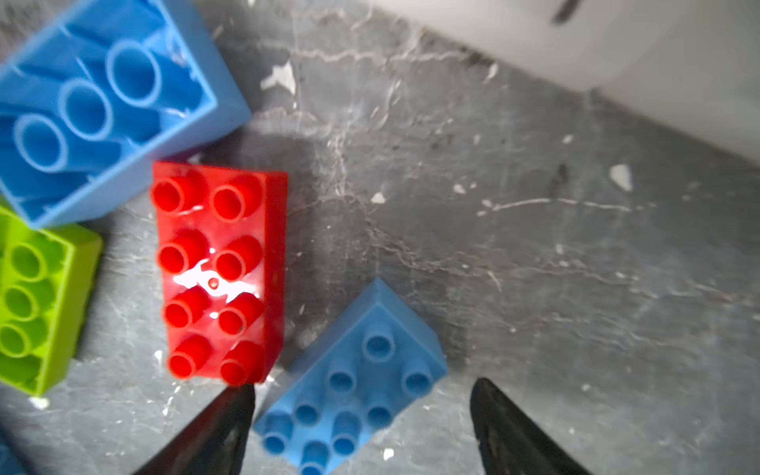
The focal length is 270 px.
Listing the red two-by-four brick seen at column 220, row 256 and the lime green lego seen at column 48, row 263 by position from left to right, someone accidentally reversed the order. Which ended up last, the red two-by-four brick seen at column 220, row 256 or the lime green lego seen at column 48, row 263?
the lime green lego

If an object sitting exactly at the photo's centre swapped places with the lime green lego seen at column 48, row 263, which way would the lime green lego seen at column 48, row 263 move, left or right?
right

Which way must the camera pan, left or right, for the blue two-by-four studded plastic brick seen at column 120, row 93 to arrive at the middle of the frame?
left

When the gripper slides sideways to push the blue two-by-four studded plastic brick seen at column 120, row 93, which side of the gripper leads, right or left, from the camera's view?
left

